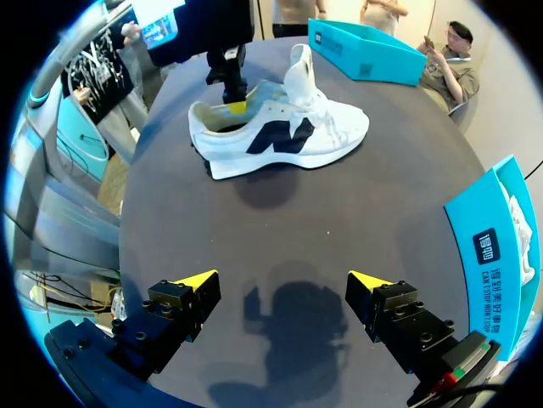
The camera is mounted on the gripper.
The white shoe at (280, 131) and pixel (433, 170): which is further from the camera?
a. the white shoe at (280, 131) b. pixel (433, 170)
b
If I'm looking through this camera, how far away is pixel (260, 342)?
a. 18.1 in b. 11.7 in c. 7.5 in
c
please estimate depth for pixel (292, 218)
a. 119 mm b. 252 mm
b
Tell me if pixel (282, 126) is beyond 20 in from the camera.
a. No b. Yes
a
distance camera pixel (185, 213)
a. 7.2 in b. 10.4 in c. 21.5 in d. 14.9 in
b
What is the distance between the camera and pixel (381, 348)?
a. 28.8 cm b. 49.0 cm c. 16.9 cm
c
